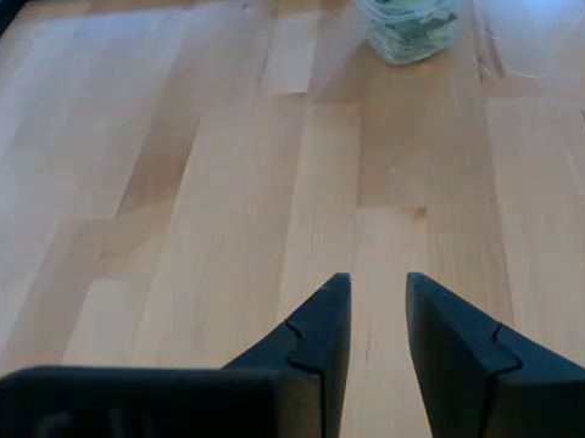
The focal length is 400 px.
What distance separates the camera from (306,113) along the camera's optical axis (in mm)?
326

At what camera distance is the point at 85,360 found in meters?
0.262

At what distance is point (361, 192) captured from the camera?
0.277 meters

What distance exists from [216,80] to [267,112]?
69 millimetres

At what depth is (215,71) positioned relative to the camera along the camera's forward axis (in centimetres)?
37.7

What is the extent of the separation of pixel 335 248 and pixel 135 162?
7.48 inches

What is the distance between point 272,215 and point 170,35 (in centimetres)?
25.7

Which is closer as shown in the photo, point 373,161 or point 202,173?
point 373,161

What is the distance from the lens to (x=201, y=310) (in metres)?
0.260

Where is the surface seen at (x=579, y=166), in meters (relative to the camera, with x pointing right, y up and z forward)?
(0.193, 0.036, 0.247)

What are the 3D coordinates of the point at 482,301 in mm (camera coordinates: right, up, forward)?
(111, -48, 221)

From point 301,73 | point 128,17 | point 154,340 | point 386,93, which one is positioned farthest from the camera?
point 128,17

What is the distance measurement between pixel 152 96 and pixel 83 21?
0.587 ft

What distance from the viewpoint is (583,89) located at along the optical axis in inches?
10.87

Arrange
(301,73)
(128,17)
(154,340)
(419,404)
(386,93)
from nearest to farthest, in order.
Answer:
1. (419,404)
2. (154,340)
3. (386,93)
4. (301,73)
5. (128,17)

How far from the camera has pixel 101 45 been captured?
0.437 m

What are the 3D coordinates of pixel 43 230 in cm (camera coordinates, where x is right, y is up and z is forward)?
(-19.4, -0.9, 32.7)

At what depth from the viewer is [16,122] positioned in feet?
1.326

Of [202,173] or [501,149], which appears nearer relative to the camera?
[501,149]

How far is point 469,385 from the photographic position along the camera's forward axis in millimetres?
62

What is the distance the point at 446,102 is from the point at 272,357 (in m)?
0.290

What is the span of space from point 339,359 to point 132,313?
0.751 ft

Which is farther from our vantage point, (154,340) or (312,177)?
(312,177)
